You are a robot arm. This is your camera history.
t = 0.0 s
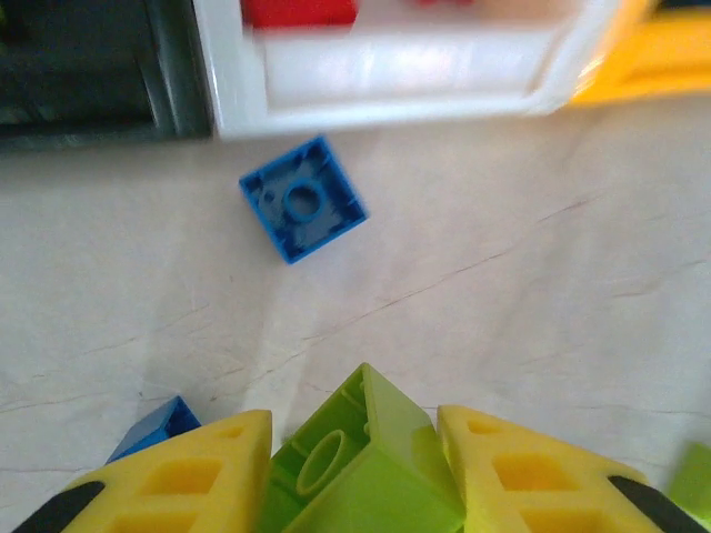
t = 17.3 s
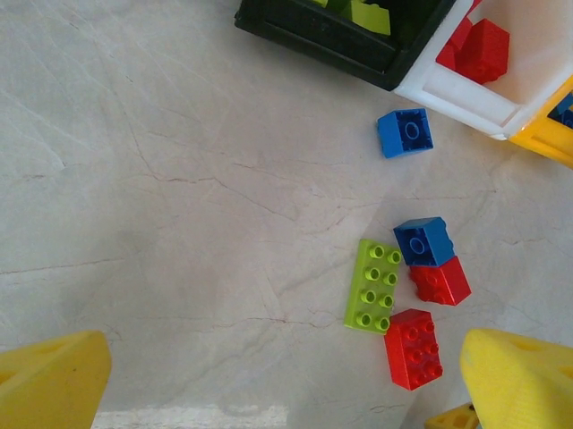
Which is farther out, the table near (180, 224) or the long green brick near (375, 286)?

long green brick

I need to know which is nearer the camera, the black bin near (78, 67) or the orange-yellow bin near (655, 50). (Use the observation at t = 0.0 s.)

black bin

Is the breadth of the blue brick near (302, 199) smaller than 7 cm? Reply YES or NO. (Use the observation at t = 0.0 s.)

YES

